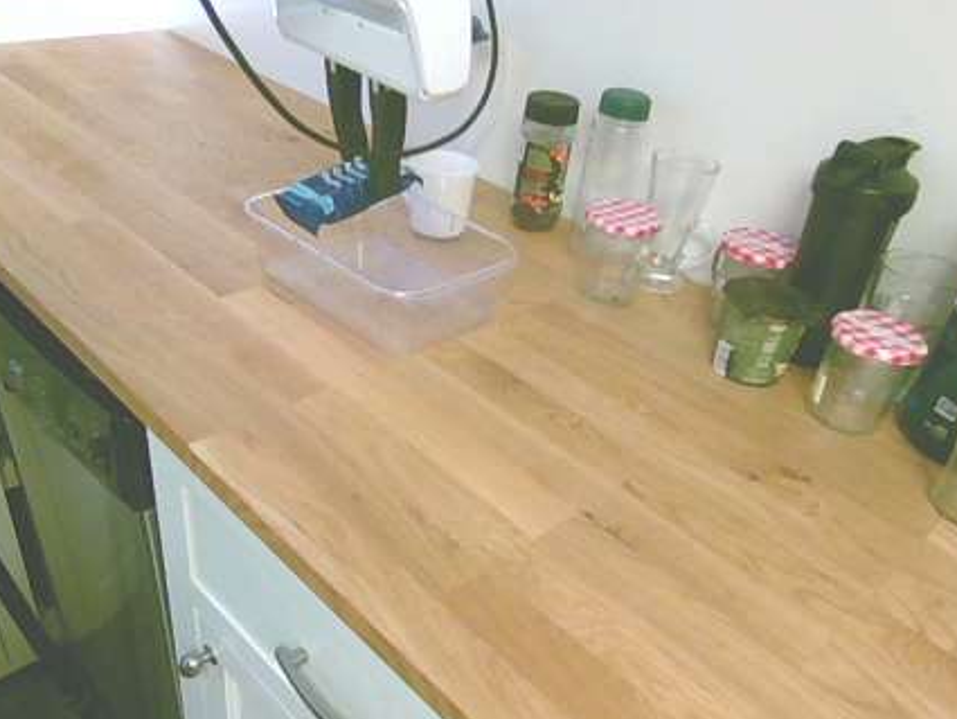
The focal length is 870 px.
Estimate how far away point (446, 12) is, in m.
0.554
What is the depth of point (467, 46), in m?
0.574
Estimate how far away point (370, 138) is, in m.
0.662
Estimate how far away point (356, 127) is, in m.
0.688
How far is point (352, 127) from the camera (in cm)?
68.6
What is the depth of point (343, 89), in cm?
66.3
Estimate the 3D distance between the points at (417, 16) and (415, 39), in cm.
1.4
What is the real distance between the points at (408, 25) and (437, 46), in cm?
2.2
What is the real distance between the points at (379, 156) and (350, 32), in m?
0.088
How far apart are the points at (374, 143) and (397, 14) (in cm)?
10.6
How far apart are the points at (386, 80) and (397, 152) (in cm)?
7.3
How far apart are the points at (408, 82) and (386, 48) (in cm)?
3.0
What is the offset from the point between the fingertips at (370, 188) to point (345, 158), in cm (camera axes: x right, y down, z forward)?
-1.9, -2.1, -0.9
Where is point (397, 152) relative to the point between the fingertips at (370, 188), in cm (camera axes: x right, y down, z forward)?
2.4, -1.6, -3.9
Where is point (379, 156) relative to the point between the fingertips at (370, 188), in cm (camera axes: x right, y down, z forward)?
1.1, -1.0, -4.7
